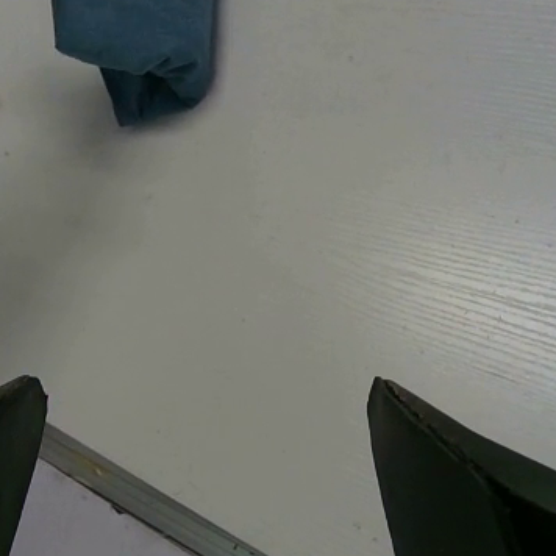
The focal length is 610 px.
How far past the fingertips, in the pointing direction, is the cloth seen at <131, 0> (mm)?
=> 381 mm
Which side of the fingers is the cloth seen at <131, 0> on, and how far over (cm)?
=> left by 6.9 cm
